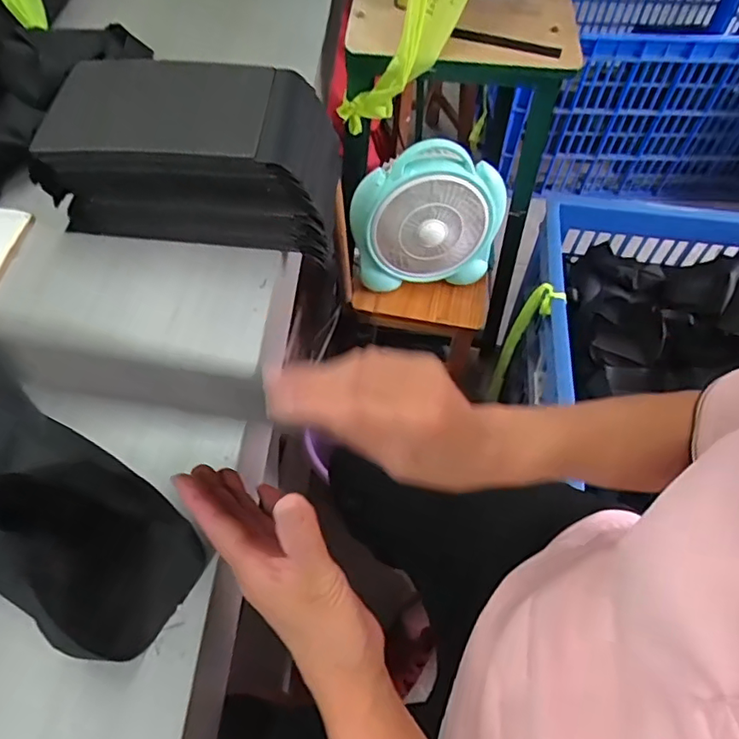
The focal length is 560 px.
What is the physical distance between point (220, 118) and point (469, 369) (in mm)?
876

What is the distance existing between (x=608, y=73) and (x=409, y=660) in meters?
1.365

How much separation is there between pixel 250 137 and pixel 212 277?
0.613 ft

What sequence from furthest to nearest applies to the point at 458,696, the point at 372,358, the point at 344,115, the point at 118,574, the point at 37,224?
1. the point at 344,115
2. the point at 37,224
3. the point at 458,696
4. the point at 118,574
5. the point at 372,358

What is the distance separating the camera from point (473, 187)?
82.4 cm

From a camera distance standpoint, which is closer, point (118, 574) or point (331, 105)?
point (118, 574)

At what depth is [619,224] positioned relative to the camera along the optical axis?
3.303ft

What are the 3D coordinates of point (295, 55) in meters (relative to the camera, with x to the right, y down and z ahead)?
(-0.128, -0.544, 0.965)

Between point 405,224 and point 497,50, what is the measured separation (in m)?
0.265

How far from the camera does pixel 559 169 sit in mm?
1585

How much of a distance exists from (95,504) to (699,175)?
5.731 feet

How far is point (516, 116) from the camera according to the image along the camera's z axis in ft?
4.695

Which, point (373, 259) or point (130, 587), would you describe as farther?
point (373, 259)

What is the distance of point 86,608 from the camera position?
369 mm

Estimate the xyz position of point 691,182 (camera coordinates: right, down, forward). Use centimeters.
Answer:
(91.6, -53.3, 158.8)

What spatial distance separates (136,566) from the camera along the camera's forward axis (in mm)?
393

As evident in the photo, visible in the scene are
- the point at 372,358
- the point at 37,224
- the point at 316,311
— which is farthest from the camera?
the point at 316,311

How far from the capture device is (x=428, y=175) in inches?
31.72

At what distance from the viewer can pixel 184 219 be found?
579mm

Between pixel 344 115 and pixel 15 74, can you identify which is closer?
pixel 15 74

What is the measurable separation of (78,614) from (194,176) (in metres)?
0.389

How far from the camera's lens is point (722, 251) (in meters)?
1.021

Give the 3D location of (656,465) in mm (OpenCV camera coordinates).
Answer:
(207, 69, 403)
